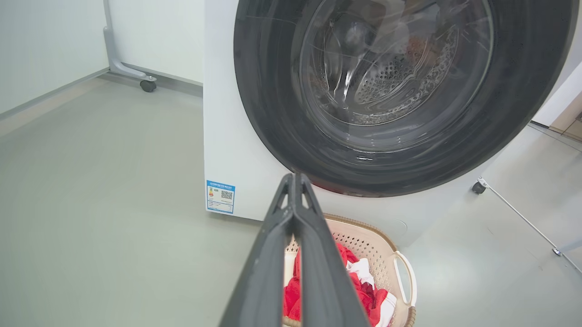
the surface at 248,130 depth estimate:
0.449 m
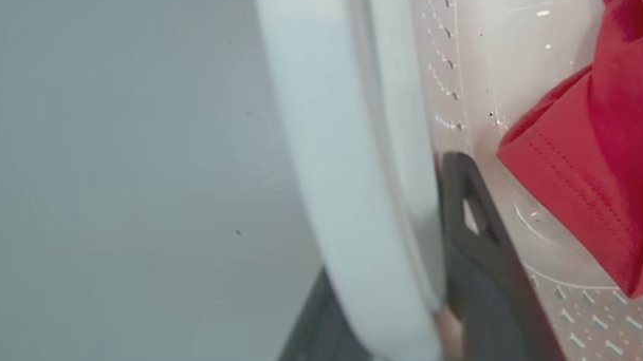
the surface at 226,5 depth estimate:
0.225 m
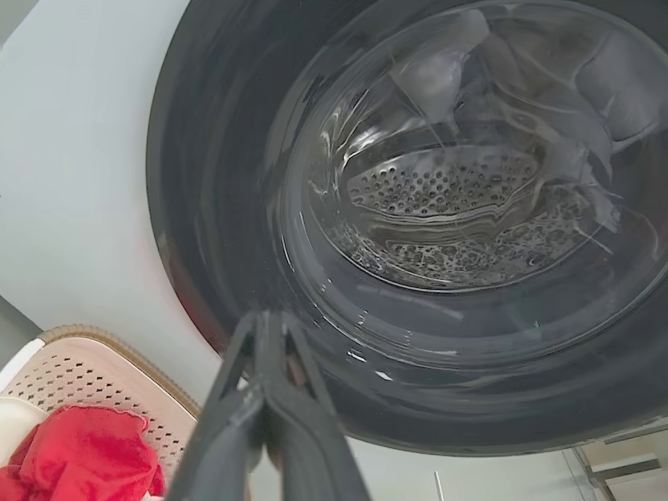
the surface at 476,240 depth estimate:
0.449 m
